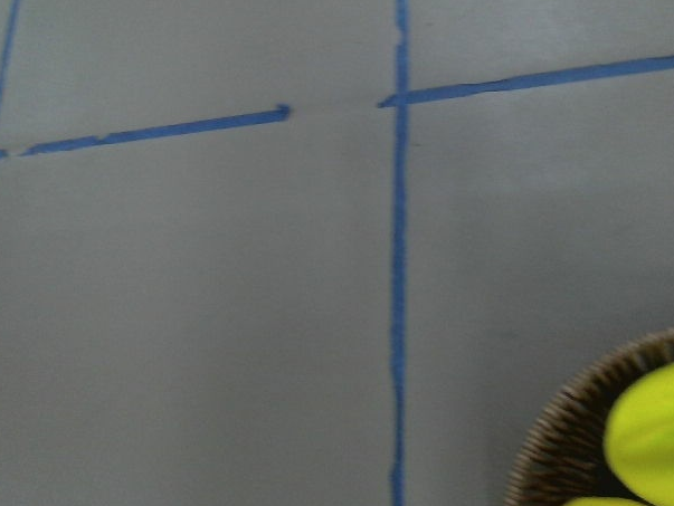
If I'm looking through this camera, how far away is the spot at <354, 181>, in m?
about 0.373 m
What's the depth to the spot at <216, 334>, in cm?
about 38.0 cm
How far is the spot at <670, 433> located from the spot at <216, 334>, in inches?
about 11.1 in
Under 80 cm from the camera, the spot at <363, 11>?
yes
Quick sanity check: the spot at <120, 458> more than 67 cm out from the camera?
no
